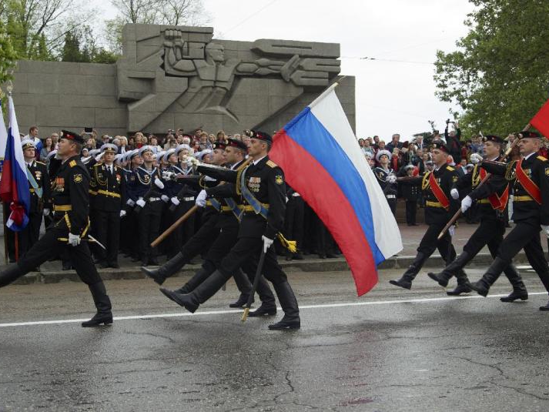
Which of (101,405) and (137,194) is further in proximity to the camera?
(137,194)

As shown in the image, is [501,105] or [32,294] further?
[501,105]

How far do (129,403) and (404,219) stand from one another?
63.0 ft

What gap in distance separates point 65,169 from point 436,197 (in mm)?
5296

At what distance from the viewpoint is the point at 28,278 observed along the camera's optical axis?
13301 mm

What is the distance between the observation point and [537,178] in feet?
32.9

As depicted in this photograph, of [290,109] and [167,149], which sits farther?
[290,109]

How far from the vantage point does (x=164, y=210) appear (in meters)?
15.8

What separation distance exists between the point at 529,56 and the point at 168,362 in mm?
26551

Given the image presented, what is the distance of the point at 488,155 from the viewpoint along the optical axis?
436 inches

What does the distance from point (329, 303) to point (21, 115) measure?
18.2 metres

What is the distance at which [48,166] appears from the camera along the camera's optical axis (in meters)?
14.8

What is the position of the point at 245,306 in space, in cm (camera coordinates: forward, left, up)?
(1006, 33, -112)

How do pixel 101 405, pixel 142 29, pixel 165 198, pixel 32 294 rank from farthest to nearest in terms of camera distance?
pixel 142 29
pixel 165 198
pixel 32 294
pixel 101 405

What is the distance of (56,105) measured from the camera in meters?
26.8

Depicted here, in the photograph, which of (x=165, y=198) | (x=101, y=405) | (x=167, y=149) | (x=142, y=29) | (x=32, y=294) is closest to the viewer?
(x=101, y=405)

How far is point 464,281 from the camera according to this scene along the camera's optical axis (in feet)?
36.1

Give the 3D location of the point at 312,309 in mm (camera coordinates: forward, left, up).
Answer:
(9937, -417, -1151)

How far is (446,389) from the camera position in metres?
6.07

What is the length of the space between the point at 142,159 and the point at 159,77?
39.9 ft

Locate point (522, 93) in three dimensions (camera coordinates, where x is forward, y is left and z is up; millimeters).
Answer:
(31250, -8602, 3901)

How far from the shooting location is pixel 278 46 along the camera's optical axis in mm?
28676

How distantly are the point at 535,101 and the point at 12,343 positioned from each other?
27.2 meters
